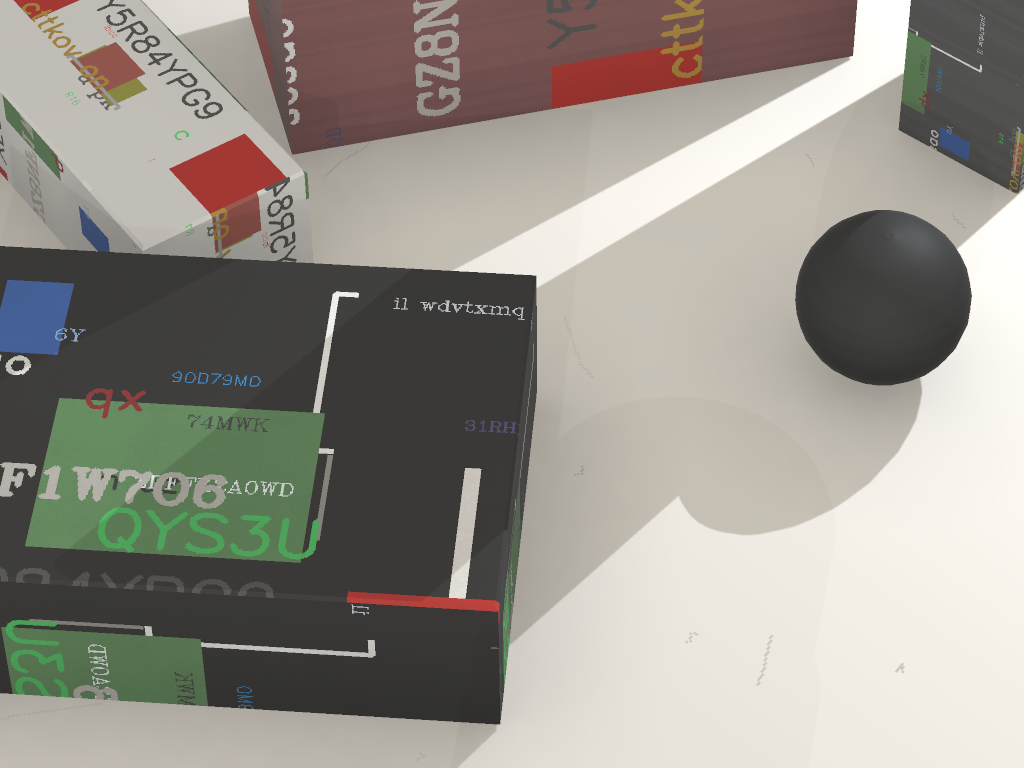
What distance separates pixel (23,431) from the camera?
32.7 inches
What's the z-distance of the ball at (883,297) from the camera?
34.1 inches
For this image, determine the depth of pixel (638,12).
37.3 inches
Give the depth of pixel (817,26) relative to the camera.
38.1 inches
